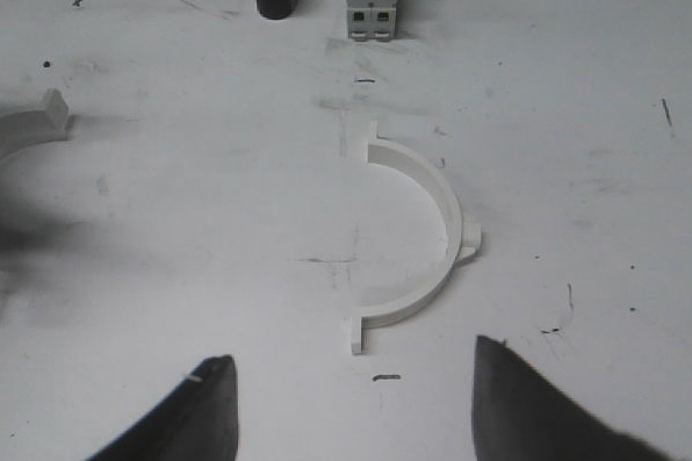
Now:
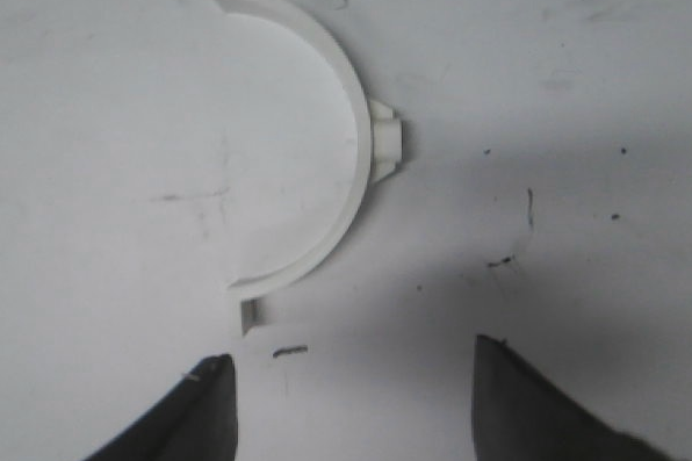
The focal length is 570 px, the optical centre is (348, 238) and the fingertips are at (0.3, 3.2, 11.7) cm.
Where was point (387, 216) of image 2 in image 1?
[466, 289]
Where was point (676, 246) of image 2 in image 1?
[681, 336]
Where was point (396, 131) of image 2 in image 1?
[478, 226]
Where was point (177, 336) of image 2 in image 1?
[301, 354]
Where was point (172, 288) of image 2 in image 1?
[304, 319]
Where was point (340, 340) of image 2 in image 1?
[425, 372]
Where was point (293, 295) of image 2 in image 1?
[394, 336]
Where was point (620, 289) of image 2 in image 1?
[644, 362]
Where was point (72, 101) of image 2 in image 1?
[259, 197]
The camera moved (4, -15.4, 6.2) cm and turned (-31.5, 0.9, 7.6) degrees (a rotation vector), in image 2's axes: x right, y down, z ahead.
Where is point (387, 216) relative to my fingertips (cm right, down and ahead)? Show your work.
In image 1: (466, 289)
Lens distortion: small
With the camera's turn undone = (466, 289) rotated by (31.5, -0.9, -7.6) degrees = (454, -62)
Disparity in y = -62 - 216 = -278 px
Pixels from centre = -62 - 238 = -300 px
Depth = (focal length × move down - pixels from centre × move ahead) / disparity = (570 × (-15.4) - (-300) × 6.2) / (-278) = (-8778 - (-1860)) / (-278) = -6918 / (-278) = 24.9 cm
Right of the camera = (x - centre x) × depth / focal length = (387 - 348) × 24.9 / 570 = 1.7 cm
Down from the camera = (y - centre y) × depth / focal length = (216 - 238) × 24.9 / 570 = -1.0 cm
Offset = (right, down, depth) - fingertips = (1.7, -1.0, 24.9) - (0.3, 3.2, 11.7) = (1.4, -4.2, 13.2) cm
Between the fingers? no
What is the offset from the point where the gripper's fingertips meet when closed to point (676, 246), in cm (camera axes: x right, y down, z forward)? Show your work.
In image 1: (681, 336)
Lens distortion: small
With the camera's turn undone = (681, 336) rotated by (31.5, -0.9, -7.6) degrees = (685, -38)
Disparity in y = -38 - 246 = -284 px
Pixels from centre = -38 - 238 = -276 px
Depth = (focal length × move down - pixels from centre × move ahead) / disparity = (570 × (-15.4) - (-276) × 6.2) / (-284) = (-8778 - (-1711.2)) / (-284) = -7066.8 / (-284) = 24.9 cm
Right of the camera = (x - centre x) × depth / focal length = (676 - 348) × 24.9 / 570 = 14.3 cm
Down from the camera = (y - centre y) × depth / focal length = (246 - 238) × 24.9 / 570 = 0.3 cm
Offset = (right, down, depth) - fingertips = (14.3, 0.3, 24.9) - (0.3, 3.2, 11.7) = (14.0, -2.9, 13.2) cm
Between the fingers? no
